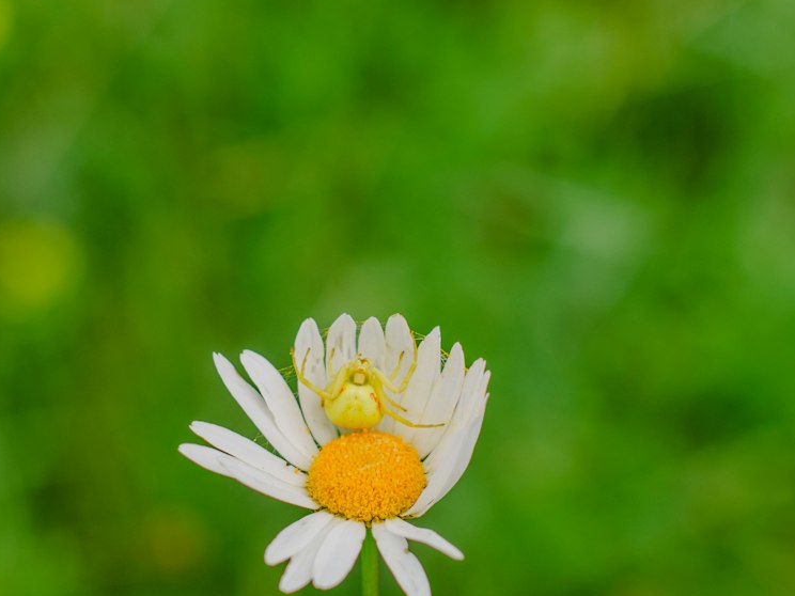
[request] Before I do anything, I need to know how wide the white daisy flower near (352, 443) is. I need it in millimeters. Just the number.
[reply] 38
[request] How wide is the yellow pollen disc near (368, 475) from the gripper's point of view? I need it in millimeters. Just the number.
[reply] 14
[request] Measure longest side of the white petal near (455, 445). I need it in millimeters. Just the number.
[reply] 19
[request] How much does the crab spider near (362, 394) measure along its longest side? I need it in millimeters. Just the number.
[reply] 18
